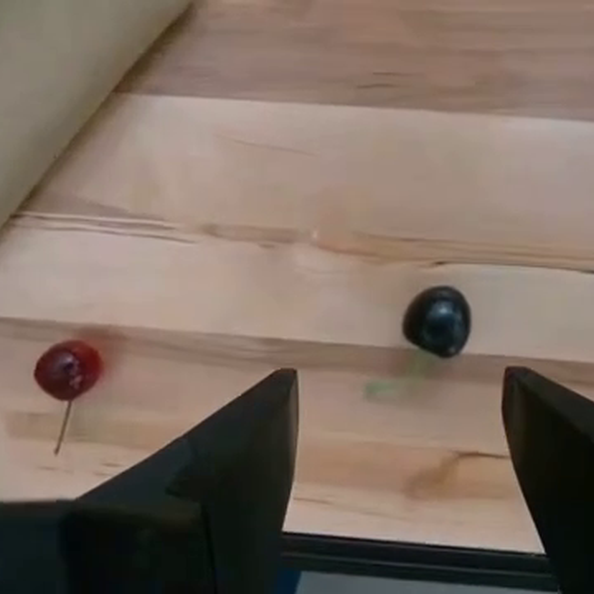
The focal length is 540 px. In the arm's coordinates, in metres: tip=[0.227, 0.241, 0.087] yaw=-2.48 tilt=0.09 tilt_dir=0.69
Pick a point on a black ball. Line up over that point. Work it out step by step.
Black ball: pixel (436, 324)
Going straight down, the gripper lands at: (411, 255)
Gap right in the picture ≈ 0.009 m
Gap up in the picture ≈ -0.019 m
Picture right, in the arm's axes = (cos(yaw), sin(yaw)) = (cos(-2.48), sin(-2.48)) = (-0.789, -0.614)
Picture up, in the arm's axes = (-sin(yaw), cos(yaw)) = (0.614, -0.789)
Move = gap right × picture right + gap up × picture up = 0.009 × (-0.789, -0.614) + (-0.019) × (0.614, -0.789) = (-0.019, 0.009) m
Target = tip + move = (0.227, 0.241) + (-0.019, 0.009) = (0.208, 0.250) m
Length of the move = √((-0.019)² + 0.009²) = 0.021 m
Lined up before moving (within 0.02 m)? 0.021 ≥ 0.02, so no
